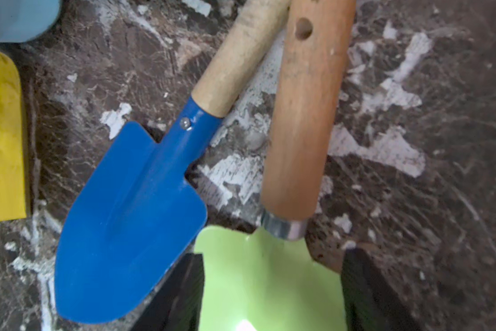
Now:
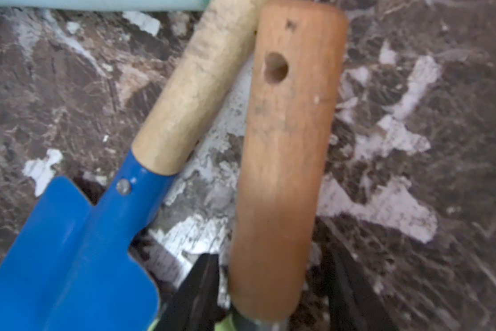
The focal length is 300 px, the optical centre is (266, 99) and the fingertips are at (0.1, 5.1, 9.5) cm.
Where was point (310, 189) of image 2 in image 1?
[326, 118]
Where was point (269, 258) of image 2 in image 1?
[294, 169]
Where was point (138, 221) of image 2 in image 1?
[192, 153]
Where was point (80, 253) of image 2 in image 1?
[147, 177]
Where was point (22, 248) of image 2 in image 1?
[100, 176]
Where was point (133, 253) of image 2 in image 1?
[187, 180]
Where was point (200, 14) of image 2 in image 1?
out of view
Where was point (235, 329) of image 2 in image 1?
[266, 231]
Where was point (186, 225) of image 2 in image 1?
[227, 162]
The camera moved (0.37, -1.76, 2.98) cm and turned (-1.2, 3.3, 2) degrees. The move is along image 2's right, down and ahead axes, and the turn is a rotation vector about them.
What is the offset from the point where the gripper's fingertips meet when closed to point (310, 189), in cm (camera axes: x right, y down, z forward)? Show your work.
In image 1: (326, 118)
Lens distortion: small
With the camera's turn undone = (326, 118) rotated by (1.2, -3.3, -2) degrees = (309, 110)
Shift in y = 110 - 189 = -79 px
Pixels from centre = 110 - 99 = 11 px
Depth = (focal length · move down - pixels from centre · move ahead) / shift = (300 · (-1.76) - 11 · 2.98) / (-79) = (-528 - 32.78) / (-79) = -560.78 / (-79) = 7.1 cm
Right of the camera = (x - centre x) · depth / focal length = (310 - 266) · 7.1 / 300 = 1.0 cm
Down from the camera = (y - centre y) · depth / focal length = (189 - 99) · 7.1 / 300 = 2.1 cm
From the fingertips = (right, down, depth) - fingertips = (1.0, 2.1, 7.1) - (0.1, 5.1, 9.5) = (0.9, -3.0, -2.4) cm
If I closed now, would that point be between the fingertips? no
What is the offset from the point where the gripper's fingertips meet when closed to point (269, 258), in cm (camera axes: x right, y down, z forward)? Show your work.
In image 1: (294, 169)
Lens distortion: small
With the camera's turn undone = (294, 169) rotated by (1.2, -3.3, -2) degrees = (279, 161)
Shift in y = 161 - 258 = -97 px
Pixels from centre = 161 - 99 = 62 px
Depth = (focal length · move down - pixels from centre · move ahead) / shift = (300 · (-1.76) - 62 · 2.98) / (-97) = (-528 - 184.76) / (-97) = -712.76 / (-97) = 7.3 cm
Right of the camera ≈ 0.1 cm
Down from the camera ≈ 3.6 cm
From the fingertips = (right, down, depth) - fingertips = (0.1, 3.6, 7.3) - (0.1, 5.1, 9.5) = (0.0, -1.5, -2.2) cm
If I closed now, would that point be between the fingertips? no
